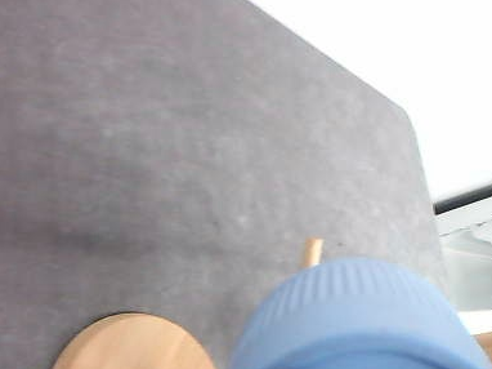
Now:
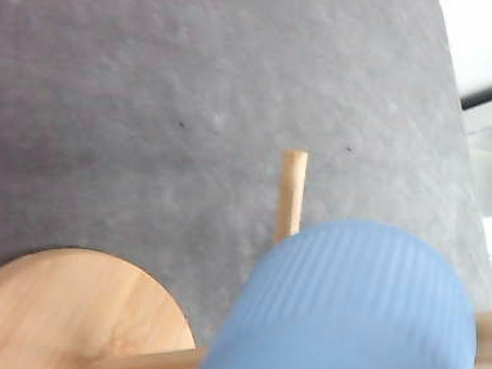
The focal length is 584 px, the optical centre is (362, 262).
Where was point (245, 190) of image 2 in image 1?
[260, 274]
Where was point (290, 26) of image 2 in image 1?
[296, 148]
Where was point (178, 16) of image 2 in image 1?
[215, 143]
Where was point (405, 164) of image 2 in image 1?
[386, 258]
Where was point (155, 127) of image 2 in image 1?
[197, 224]
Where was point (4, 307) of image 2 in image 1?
[96, 352]
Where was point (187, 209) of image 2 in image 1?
[218, 288]
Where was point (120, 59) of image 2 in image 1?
[175, 175]
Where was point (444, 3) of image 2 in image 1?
[419, 126]
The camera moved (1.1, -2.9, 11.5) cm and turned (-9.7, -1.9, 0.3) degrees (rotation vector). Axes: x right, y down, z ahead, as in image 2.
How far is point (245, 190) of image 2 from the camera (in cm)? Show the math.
Same point in image 1: (260, 274)
Lens distortion: small
With the camera's turn undone = (260, 274) rotated by (9.7, 1.9, -0.3) degrees = (279, 175)
Disparity in x = 279 - 245 = 34 px
Pixels from centre = 279 - 362 = -83 px
Depth = (focal length · move right - pixels from centre · move ahead) / disparity = (584 · 1.1 - (-83) · 11.5) / 34 = (642.4 - (-954.5)) / 34 = 1596.9 / 34 = 47.0 cm
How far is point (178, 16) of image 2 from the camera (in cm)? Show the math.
Same point in image 1: (215, 143)
Lens distortion: small
With the camera's turn undone = (215, 143) rotated by (9.7, 1.9, -0.3) degrees = (228, 37)
Disparity in x = 228 - 178 = 50 px
Pixels from centre = 228 - 362 = -134 px
Depth = (focal length · move right - pixels from centre · move ahead) / disparity = (584 · 1.1 - (-134) · 11.5) / 50 = (642.4 - (-1541)) / 50 = 2183.4 / 50 = 43.7 cm
